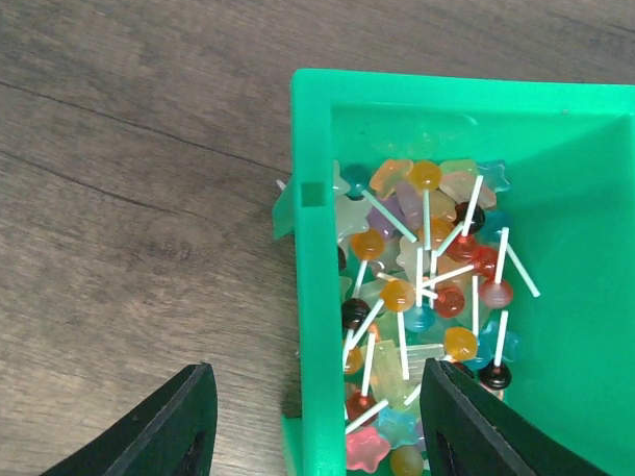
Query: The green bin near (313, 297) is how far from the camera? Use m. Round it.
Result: Roughly 0.11 m from the viewpoint.
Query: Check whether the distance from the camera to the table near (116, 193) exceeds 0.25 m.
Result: No.
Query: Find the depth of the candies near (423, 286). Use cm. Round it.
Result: Its depth is about 18 cm.
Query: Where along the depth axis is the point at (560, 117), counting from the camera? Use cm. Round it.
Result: 13 cm, roughly.
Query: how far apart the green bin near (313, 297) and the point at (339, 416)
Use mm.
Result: Just about 32 mm.
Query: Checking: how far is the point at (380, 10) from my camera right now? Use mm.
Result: 203 mm from the camera.
